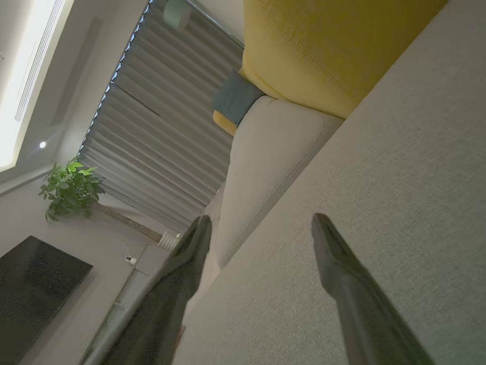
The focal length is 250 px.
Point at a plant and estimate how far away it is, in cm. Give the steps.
Position in the image: (71, 189)
Edges: (64, 165), (79, 214)
Size in pixels = √((79 − 64)² + (214 − 165)²) = 51 px
Real size ≈ 67.4 cm
Depth = focal length × real size ÷ size in pixels = 250 × 67.4 ÷ 51 = 330.4 cm
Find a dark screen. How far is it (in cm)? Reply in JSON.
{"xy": [10, 294], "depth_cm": 208.3}
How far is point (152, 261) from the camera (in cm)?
304.2
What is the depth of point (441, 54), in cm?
28.5
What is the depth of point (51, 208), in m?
2.998
